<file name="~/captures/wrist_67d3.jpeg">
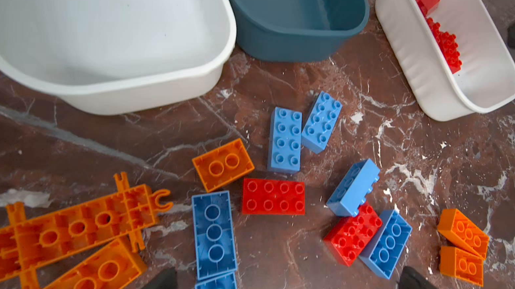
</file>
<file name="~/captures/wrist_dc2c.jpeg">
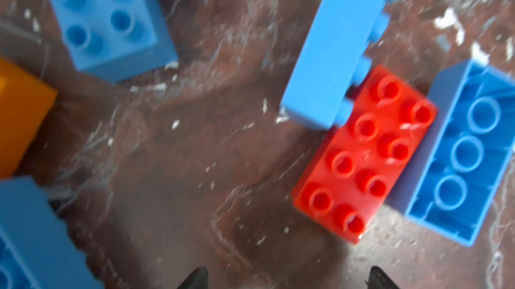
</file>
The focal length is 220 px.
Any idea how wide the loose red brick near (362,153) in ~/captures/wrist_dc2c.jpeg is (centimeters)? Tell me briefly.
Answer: That'd be about 3.3 cm.
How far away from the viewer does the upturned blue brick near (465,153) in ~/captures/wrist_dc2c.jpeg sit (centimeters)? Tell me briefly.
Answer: Maybe 9.4 cm.
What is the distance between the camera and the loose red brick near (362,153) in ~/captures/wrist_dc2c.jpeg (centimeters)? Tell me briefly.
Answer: Estimated at 9.2 cm.
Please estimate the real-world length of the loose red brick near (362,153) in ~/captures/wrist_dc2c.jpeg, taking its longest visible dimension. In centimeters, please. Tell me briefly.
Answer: 6.5 cm end to end.
